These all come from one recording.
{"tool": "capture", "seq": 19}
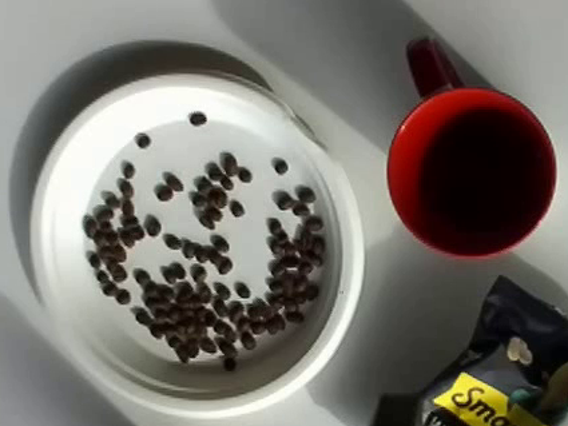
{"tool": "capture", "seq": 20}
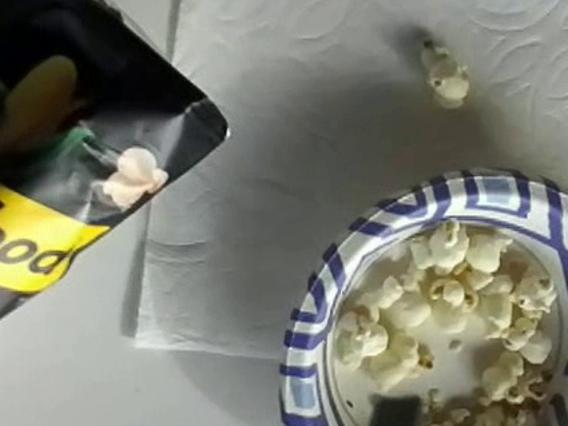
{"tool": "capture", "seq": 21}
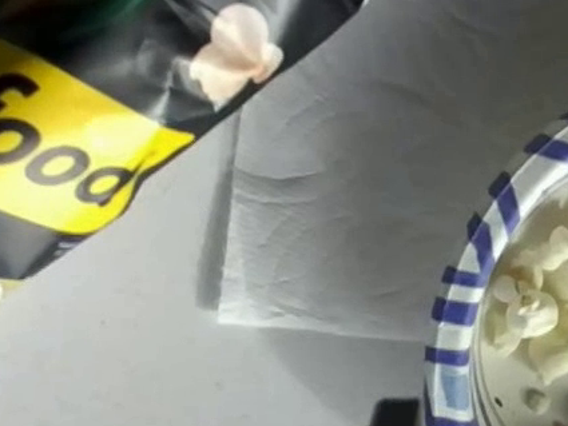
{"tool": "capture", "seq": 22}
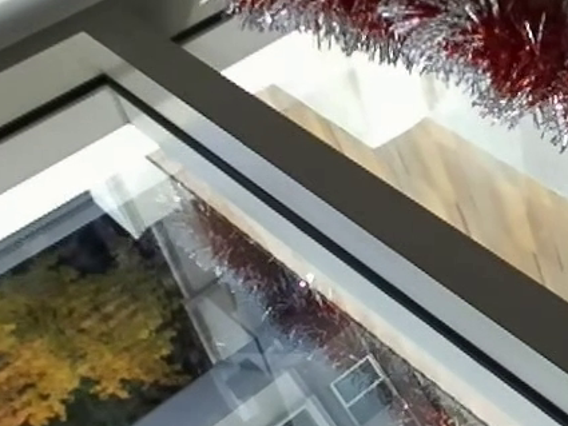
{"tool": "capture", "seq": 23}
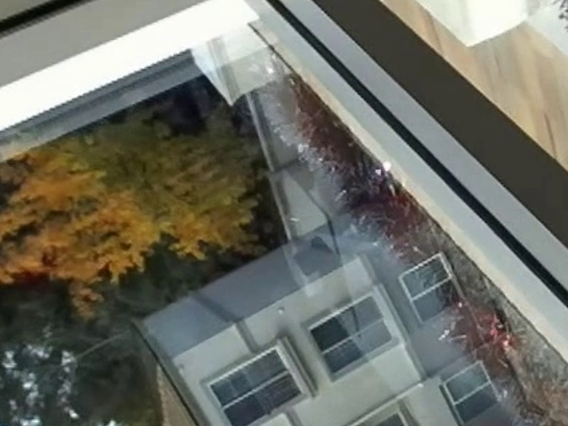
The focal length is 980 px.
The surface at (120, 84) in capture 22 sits 1.02 m from the camera.
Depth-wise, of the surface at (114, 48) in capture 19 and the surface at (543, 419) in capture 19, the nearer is the surface at (543, 419) in capture 19.
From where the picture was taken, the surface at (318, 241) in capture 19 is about 0.64 m away.
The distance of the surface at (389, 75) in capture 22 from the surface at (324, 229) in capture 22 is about 0.56 m.
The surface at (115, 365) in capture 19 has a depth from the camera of 0.67 m.
